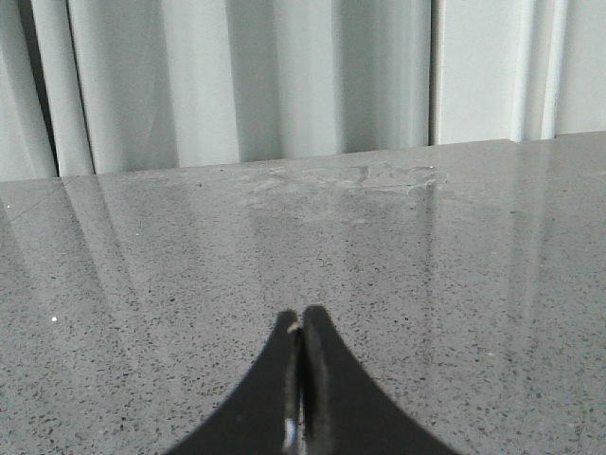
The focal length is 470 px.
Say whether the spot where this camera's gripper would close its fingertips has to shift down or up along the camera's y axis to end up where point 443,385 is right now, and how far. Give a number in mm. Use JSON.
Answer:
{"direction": "down", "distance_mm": 56}

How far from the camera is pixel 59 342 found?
12.16 inches

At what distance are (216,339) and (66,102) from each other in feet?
1.795

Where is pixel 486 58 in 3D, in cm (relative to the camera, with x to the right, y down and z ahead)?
(27.3, -23.2, 68.9)

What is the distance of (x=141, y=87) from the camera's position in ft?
2.308

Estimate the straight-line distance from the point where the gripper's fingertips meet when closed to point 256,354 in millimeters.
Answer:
174

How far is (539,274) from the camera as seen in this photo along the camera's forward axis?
1.128 feet

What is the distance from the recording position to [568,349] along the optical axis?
0.867 ft

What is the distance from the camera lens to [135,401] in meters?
0.251

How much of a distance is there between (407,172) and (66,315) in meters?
0.438

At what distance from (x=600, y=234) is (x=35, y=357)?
440 mm

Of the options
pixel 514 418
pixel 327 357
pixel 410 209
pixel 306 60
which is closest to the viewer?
pixel 327 357

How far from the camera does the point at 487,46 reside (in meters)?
0.683

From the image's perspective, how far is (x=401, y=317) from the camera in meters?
0.306

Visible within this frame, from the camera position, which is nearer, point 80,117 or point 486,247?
point 486,247

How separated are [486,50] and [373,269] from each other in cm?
47.5

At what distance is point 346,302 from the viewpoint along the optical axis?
0.327 m

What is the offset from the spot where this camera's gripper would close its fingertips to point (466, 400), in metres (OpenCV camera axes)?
(0.080, 0.060, 0.118)

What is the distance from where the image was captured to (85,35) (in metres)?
0.659

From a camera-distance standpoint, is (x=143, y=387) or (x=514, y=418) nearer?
(x=514, y=418)

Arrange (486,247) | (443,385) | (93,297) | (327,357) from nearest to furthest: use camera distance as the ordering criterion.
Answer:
1. (327,357)
2. (443,385)
3. (93,297)
4. (486,247)

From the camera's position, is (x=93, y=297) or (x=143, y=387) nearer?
(x=143, y=387)

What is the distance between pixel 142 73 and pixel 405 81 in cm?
39.4

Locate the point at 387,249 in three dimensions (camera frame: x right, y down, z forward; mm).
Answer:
(76, 29, 402)

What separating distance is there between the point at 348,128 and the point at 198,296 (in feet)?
1.505

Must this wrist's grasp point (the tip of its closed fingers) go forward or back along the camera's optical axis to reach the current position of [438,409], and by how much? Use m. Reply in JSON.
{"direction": "forward", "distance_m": 0.114}

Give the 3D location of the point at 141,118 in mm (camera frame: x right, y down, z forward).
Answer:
(-243, -151, 720)
